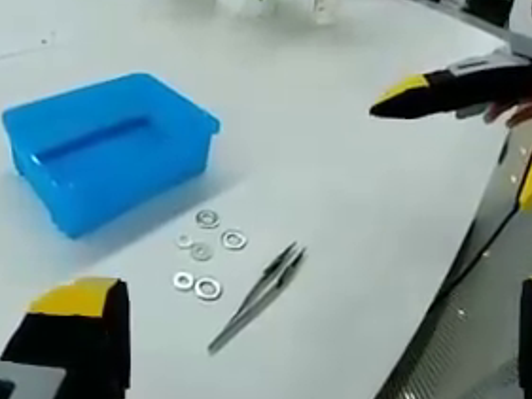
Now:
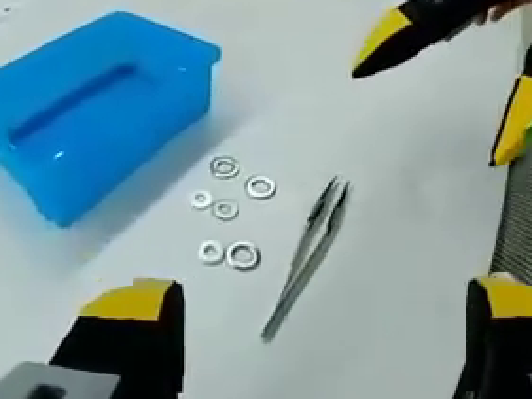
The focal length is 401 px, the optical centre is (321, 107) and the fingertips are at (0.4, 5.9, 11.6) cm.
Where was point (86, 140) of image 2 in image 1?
[101, 173]
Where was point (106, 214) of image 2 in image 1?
[108, 236]
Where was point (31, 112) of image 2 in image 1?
[58, 141]
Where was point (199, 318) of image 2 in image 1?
[164, 328]
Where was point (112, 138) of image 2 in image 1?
[123, 179]
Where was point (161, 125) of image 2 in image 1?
[163, 174]
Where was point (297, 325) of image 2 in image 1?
[240, 349]
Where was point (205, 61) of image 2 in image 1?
[207, 130]
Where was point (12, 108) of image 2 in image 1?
[43, 135]
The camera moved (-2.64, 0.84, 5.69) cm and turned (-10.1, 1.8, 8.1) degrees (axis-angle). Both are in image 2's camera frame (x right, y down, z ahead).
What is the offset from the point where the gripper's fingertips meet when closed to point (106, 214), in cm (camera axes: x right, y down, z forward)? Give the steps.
Same point in image 1: (108, 236)
Lens distortion: too large to triangulate
Depth by eye ~ 20.6 cm
Right of the camera ~ -12.6 cm
Down from the camera ~ 6.3 cm
From the fingertips = (right, down, depth) - fingertips = (-12.6, 6.3, 20.6) - (0.4, 5.9, 11.6) = (-13.0, 0.4, 9.0) cm
Is that point where the fingertips would close? no
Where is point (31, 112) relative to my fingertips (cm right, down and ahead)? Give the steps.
Same point in image 1: (58, 141)
Lens distortion: too large to triangulate
Depth by eye ~ 24.6 cm
Right of the camera ~ -22.0 cm
Down from the camera ~ 0.4 cm
From the fingertips = (right, down, depth) - fingertips = (-22.0, 0.4, 24.6) - (0.4, 5.9, 11.6) = (-22.4, -5.5, 13.0) cm
Is that point where the fingertips would close? no
